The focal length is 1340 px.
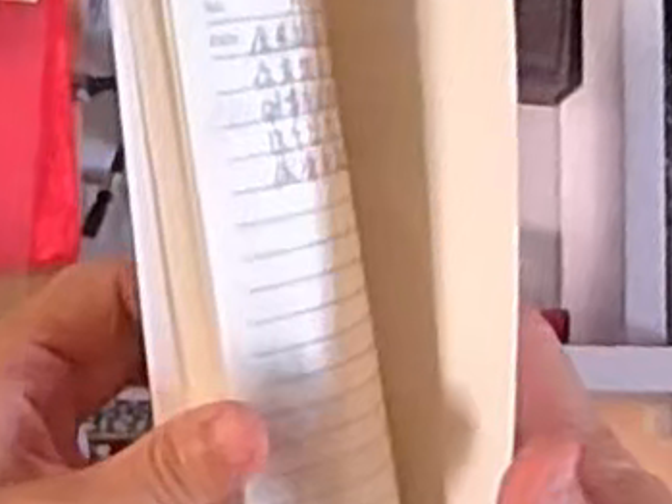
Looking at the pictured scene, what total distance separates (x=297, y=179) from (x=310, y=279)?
0.025 metres

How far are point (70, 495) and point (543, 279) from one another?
0.277 m

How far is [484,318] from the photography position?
13.07 inches

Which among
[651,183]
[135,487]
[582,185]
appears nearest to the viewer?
[135,487]

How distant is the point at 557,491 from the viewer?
30.6 centimetres

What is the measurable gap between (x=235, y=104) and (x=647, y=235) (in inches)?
8.06

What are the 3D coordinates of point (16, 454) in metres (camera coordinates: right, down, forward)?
(-0.080, 0.051, 0.332)

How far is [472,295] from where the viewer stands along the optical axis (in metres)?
0.338

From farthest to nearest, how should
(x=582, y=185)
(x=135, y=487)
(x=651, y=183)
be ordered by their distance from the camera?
(x=582, y=185)
(x=651, y=183)
(x=135, y=487)

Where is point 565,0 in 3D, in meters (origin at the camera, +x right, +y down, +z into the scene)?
(0.088, -0.097, 0.521)

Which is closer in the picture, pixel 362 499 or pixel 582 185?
pixel 362 499

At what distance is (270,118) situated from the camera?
32.6cm

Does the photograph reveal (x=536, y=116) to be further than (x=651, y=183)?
Yes

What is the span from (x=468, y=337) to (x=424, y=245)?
0.030 metres

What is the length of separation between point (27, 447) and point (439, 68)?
14.2 cm

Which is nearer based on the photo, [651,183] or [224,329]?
[224,329]

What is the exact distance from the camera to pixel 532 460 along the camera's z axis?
307mm

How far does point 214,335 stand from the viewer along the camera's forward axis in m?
0.327

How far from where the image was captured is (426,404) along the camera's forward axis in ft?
1.194

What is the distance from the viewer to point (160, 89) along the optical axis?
314 millimetres

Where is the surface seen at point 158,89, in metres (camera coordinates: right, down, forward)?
(-0.041, -0.038, 0.314)

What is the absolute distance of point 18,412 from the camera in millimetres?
334

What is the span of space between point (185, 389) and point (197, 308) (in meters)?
0.021
